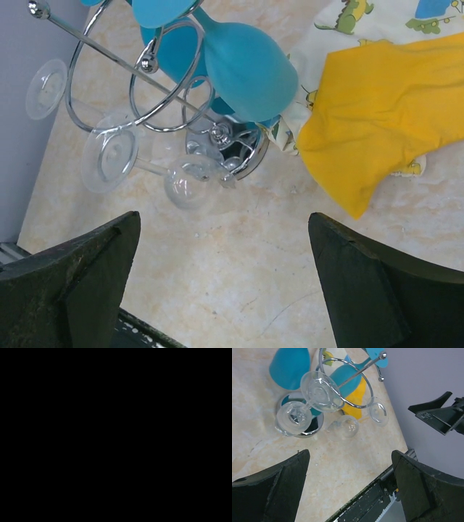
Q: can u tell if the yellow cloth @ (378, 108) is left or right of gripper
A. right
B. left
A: A. right
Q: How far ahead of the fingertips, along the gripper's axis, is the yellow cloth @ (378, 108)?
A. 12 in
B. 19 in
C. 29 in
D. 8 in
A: D. 8 in
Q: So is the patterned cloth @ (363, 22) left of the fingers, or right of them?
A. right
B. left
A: A. right
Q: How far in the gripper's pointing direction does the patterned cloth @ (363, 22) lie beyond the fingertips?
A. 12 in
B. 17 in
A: A. 12 in
